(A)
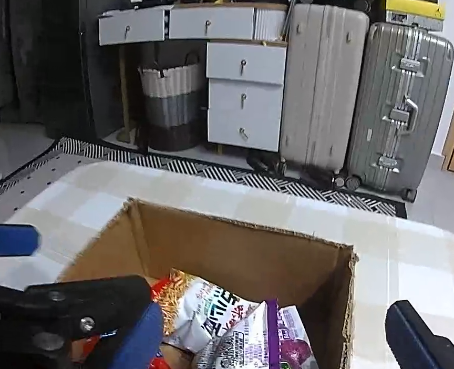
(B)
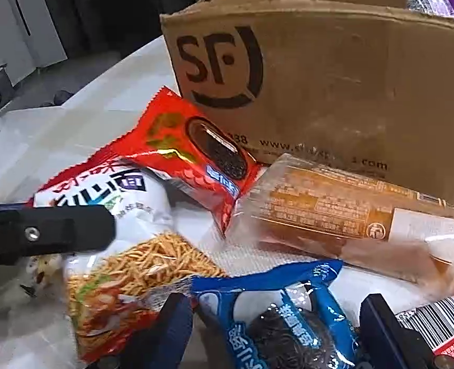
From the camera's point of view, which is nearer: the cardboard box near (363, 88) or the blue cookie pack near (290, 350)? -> blue cookie pack
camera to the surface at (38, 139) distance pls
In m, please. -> 0.4
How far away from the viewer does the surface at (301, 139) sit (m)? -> 0.2
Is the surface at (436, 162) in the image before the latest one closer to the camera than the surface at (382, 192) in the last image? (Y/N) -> N
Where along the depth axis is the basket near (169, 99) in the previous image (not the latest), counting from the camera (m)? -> 1.9
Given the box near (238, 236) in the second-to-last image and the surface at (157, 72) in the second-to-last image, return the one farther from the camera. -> surface at (157, 72) in the second-to-last image
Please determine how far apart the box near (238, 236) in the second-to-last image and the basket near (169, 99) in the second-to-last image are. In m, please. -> 1.7
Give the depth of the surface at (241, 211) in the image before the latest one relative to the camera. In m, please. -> 0.5
